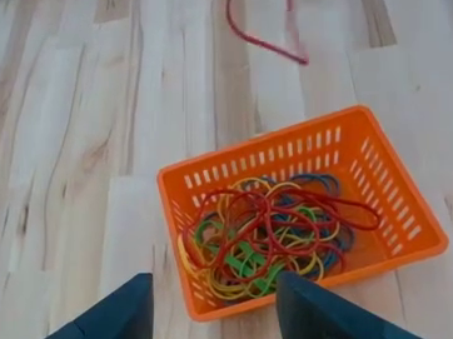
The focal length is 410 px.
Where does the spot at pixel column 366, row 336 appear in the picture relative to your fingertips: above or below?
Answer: Below
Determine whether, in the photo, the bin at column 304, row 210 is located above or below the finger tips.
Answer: Above
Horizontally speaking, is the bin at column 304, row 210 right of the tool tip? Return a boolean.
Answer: True
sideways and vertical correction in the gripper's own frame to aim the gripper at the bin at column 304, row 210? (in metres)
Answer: 0.077 to the right; 0.037 down
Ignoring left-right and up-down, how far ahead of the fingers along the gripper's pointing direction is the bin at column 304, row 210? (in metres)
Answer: 0.178
